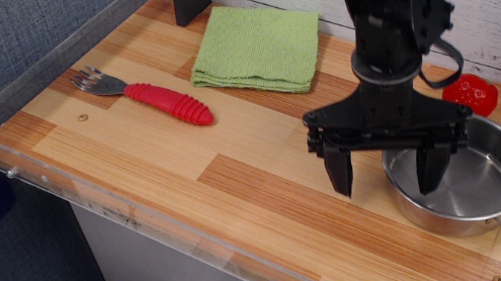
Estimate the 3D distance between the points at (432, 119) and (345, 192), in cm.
8.2
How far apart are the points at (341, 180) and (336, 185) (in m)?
0.007
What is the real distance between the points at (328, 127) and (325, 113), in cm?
1.1
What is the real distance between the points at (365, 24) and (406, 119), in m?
0.07
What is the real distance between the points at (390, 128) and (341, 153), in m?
0.04
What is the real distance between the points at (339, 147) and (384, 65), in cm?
7.0
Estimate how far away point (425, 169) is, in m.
0.40
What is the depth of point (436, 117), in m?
0.37
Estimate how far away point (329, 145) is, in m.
0.39
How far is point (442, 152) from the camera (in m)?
0.38
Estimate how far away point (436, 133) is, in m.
0.38
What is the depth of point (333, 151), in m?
0.39
